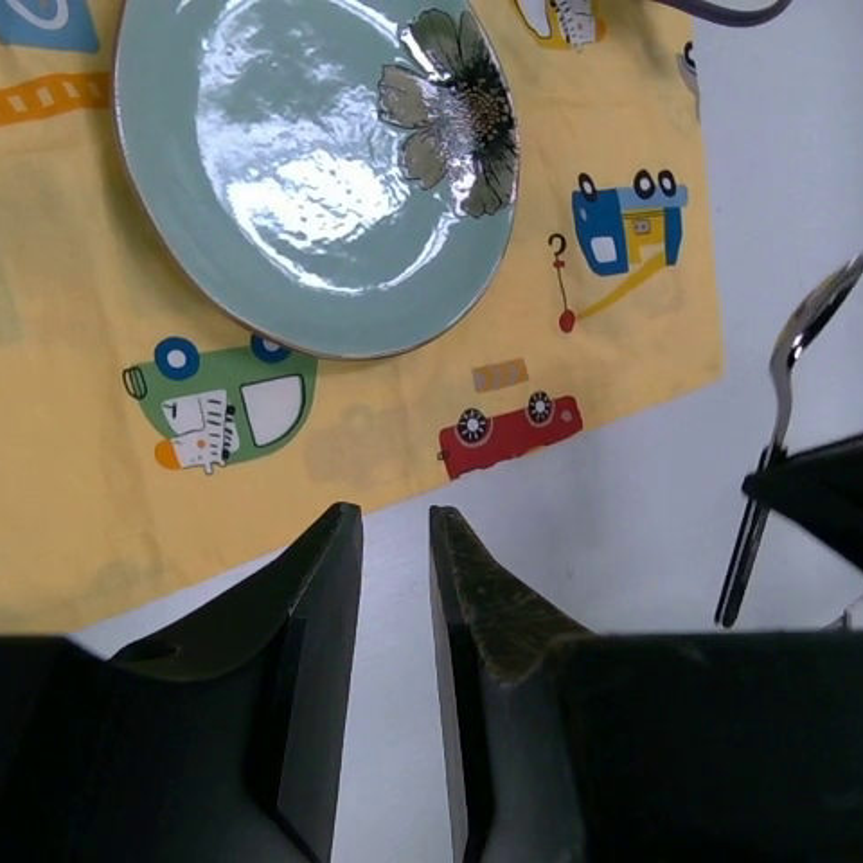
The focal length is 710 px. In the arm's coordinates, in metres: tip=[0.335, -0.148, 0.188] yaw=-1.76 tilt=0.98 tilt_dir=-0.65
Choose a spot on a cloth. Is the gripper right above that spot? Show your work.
Cloth: at (15, 498)
Spot straight below the gripper: (175, 465)
Error right in the image ≈ -0.059 m
Error up in the image ≈ -0.008 m
Image right, in the arm's axes = (cos(yaw), sin(yaw)) = (cos(-1.76), sin(-1.76)) = (-0.188, -0.982)
Image up, in the arm's axes = (-sin(yaw), cos(yaw)) = (0.982, -0.188)
Move = error right · image right + error up · image up = -0.059 · (-0.188, -0.982) + (-0.008) · (0.982, -0.188) = (0.003, 0.059) m
Target = tip + move = (0.335, -0.148) + (0.003, 0.059) = (0.338, -0.089) m
Distance to move = √(0.003² + 0.059²) = 0.059 m
Lined up (within 0.02 m)? 0.059 ≥ 0.02, so no
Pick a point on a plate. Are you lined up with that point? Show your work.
Plate: at (319, 148)
Spot straight below the gripper: (175, 465)
Error right in the image ≈ 0.065 m
Error up in the image ≈ 0.141 m
Image right, in the arm's axes = (cos(yaw), sin(yaw)) = (cos(-1.76), sin(-1.76)) = (-0.188, -0.982)
Image up, in the arm's axes = (-sin(yaw), cos(yaw)) = (0.982, -0.188)
Move = error right · image right + error up · image up = 0.065 · (-0.188, -0.982) + 0.141 · (0.982, -0.188) = (0.126, -0.090) m
Target = tip + move = (0.335, -0.148) + (0.126, -0.090) = (0.461, -0.238) m
Distance to move = √(0.126² + (-0.090)²) = 0.155 m
Lined up (within 0.02 m)? 0.155 ≥ 0.02, so no
